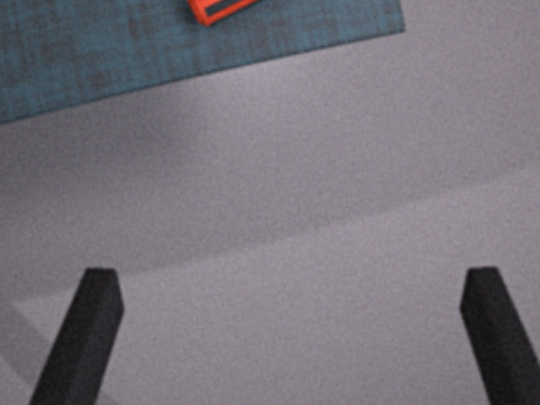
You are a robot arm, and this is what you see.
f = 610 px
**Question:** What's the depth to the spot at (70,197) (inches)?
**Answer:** It's about 40 inches away.

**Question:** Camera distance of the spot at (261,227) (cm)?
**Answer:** Estimated at 108 centimeters.

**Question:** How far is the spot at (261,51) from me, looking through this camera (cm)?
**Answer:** It's 37 centimeters away.

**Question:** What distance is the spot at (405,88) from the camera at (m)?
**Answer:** Close to 1.06 meters.

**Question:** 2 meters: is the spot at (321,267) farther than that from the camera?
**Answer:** No.

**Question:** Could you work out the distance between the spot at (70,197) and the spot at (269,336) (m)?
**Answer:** roughly 0.45 meters

